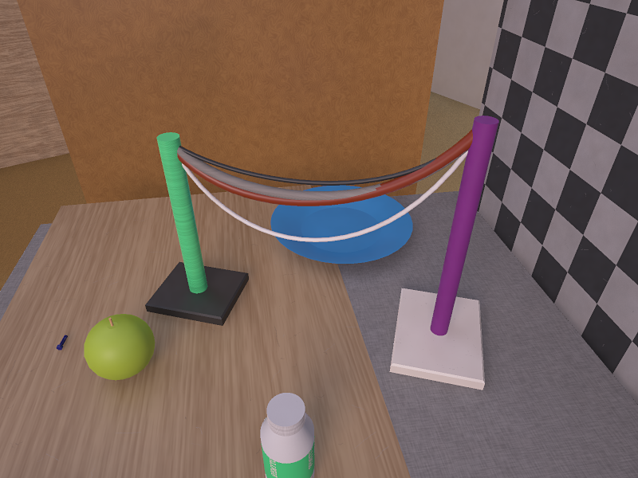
If I'm looking through this camera, how far away is the plate located at (x=343, y=225)? In cm, please. Just the number.
73.2
If I'm looking through this camera, how far away is the bottle located at (x=288, y=439)? In cm, please. Just the number.
35.2
If I'm looking through this camera, how far away is the point at (x=174, y=257)? In cm, please. Just the number.
66.8
If I'm looking through this camera, how far away is the point at (x=324, y=232)? In cm, please. Just the number.
71.5
If I'm looking through this camera, how far away is the point at (x=291, y=243)? In cm, please. Just the number.
67.1
If I'm looking through this camera, how far away is the point at (x=192, y=160)? In cm, please. Just the number.
47.6
